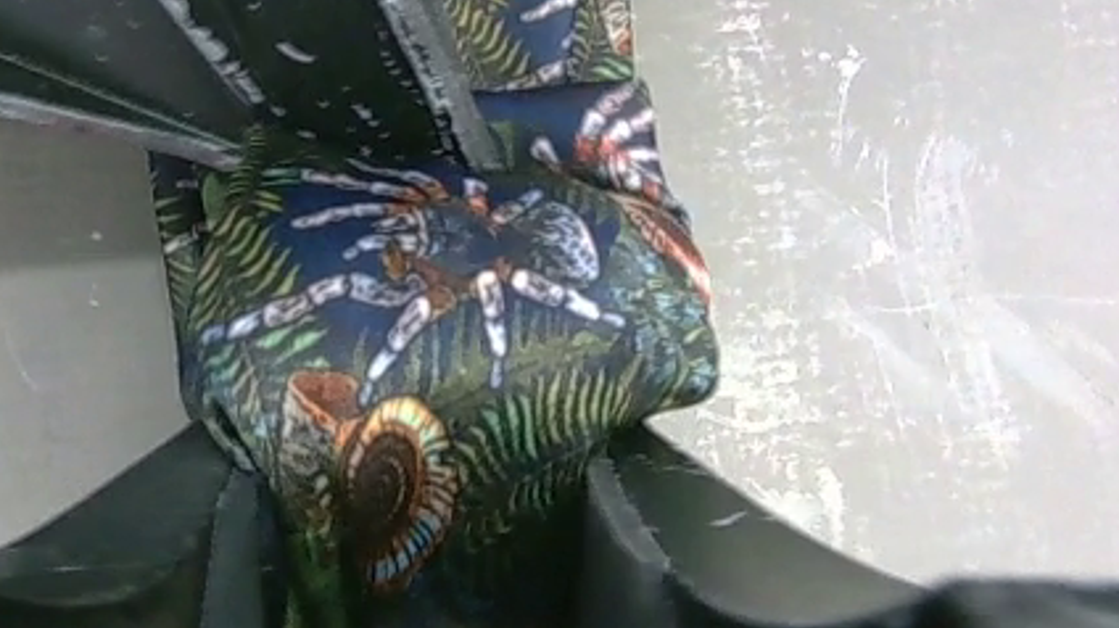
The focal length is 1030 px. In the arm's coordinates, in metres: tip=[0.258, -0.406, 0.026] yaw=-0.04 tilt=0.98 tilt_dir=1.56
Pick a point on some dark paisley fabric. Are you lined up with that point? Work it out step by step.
Dark paisley fabric: pixel (418, 339)
Going straight down, the gripper lands at: (429, 369)
Error right in the picture ≈ 0.002 m
Error up in the picture ≈ 0.004 m
Picture right, in the arm's axes = (cos(yaw), sin(yaw)) = (cos(-0.04), sin(-0.04)) = (0.999, -0.040)
Picture up, in the arm's axes = (-sin(yaw), cos(yaw)) = (0.040, 0.999)
Move = error right × picture right + error up × picture up = 0.002 × (0.999, -0.040) + 0.004 × (0.040, 0.999) = (0.002, 0.004) m
Goal = tip + move = (0.258, -0.406) + (0.002, 0.004) = (0.260, -0.402) m
Distance to move = √(0.002² + 0.004²) = 0.004 m
Lined up (within 0.02 m)? 0.004 < 0.02, so yes
